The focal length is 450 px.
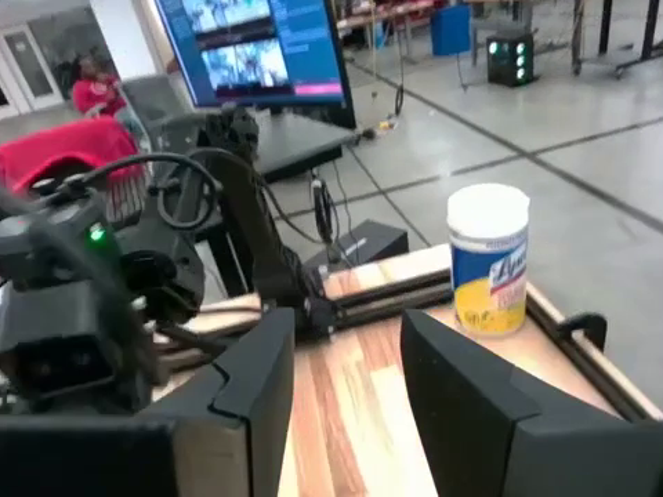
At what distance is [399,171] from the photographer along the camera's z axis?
11.690 feet

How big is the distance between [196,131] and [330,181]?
10.532 ft

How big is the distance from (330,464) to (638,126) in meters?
3.826

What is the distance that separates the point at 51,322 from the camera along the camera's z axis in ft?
0.709

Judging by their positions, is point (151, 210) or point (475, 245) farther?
point (475, 245)

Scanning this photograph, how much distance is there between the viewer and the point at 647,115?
3.540 meters

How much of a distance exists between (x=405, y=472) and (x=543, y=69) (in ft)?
18.543

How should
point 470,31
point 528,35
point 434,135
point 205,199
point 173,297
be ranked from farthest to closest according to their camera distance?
point 470,31, point 528,35, point 434,135, point 205,199, point 173,297

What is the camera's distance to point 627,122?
3.517m

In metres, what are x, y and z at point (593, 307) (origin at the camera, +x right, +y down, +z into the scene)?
(1.100, 0.248, 1.949)

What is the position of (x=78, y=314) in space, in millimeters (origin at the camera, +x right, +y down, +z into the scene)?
(-130, 33, 221)

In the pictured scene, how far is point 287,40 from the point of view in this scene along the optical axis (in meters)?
1.039

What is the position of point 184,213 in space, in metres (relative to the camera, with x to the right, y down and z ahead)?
(-0.129, -0.031, 0.386)

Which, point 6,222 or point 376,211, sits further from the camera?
point 376,211

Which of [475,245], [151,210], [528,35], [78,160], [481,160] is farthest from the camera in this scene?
[528,35]

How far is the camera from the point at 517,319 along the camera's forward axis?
699 mm

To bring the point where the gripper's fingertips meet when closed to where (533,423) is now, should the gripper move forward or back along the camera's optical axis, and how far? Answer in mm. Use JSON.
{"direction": "back", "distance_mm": 50}

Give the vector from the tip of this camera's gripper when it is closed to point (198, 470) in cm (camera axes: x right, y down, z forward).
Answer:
(-1.6, 0.2, -6.9)

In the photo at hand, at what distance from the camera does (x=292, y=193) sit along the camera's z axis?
339.9cm

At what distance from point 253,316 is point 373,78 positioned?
559.1 cm

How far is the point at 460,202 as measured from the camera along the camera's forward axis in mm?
654

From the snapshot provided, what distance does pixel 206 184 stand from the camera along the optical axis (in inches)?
16.74

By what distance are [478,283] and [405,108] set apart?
15.432 feet

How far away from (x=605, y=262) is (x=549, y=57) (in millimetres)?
4158

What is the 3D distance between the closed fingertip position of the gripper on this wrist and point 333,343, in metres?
0.670

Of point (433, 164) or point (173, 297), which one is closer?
point (173, 297)

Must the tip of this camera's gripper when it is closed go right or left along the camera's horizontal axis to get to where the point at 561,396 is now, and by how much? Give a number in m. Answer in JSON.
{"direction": "right", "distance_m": 0.029}
